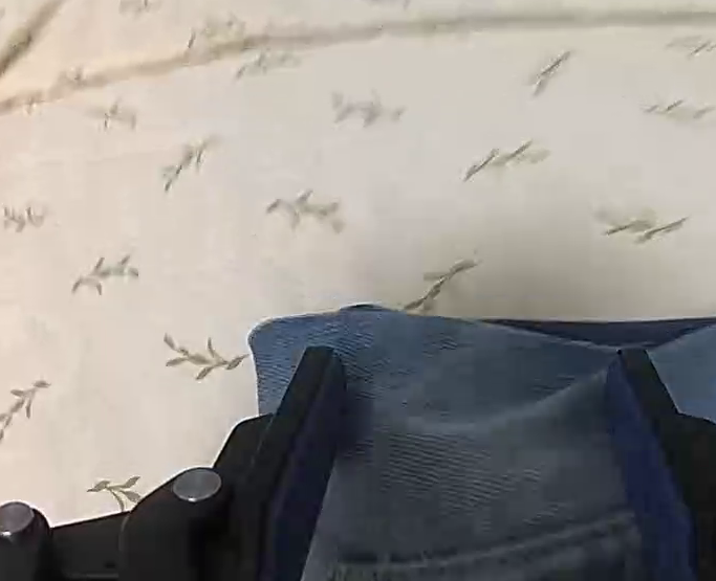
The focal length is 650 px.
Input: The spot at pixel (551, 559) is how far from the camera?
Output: 4.0 inches
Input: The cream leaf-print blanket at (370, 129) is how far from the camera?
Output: 8.8 inches
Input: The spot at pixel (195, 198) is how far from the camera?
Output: 8.6 inches
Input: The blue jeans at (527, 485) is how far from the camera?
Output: 4.3 inches
